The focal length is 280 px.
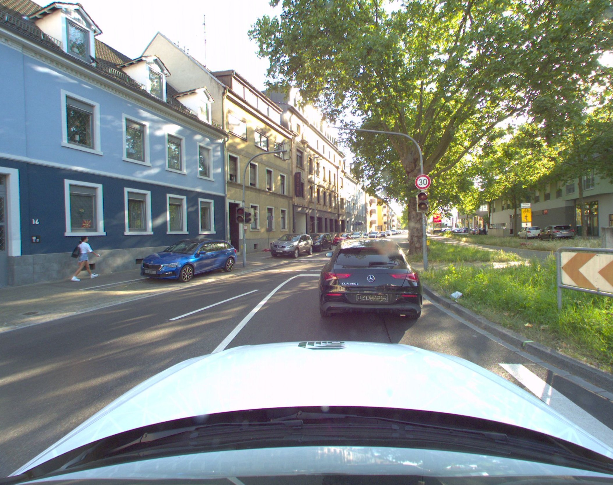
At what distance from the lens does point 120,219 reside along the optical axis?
1288 cm

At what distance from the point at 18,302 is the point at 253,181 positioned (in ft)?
55.1

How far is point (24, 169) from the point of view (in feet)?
32.2

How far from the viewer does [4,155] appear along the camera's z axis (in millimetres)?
9342

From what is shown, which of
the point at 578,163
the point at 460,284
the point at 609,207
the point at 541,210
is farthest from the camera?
the point at 541,210

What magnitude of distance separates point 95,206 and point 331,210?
105 feet

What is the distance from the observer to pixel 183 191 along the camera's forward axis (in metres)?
16.1

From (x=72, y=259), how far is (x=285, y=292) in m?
9.01

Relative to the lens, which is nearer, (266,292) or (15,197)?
(266,292)

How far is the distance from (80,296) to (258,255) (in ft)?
39.7

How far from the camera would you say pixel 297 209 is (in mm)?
29557

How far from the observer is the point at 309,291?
771 centimetres

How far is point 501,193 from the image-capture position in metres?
42.1

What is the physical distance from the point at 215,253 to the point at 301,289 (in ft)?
18.4

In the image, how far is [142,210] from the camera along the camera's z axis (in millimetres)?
14222

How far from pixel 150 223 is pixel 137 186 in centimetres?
184

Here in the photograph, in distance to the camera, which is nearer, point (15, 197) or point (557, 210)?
point (15, 197)

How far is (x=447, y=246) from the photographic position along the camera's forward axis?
2131 cm

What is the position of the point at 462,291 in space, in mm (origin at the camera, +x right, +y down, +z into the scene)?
(3431, 1067, 6123)

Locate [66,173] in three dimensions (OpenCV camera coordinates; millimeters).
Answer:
(-9020, -2578, 10972)

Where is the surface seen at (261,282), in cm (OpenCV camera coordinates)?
(-149, 132, 959)

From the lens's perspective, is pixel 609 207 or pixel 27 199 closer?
pixel 27 199

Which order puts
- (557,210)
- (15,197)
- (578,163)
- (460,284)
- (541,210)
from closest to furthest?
1. (460,284)
2. (15,197)
3. (578,163)
4. (557,210)
5. (541,210)
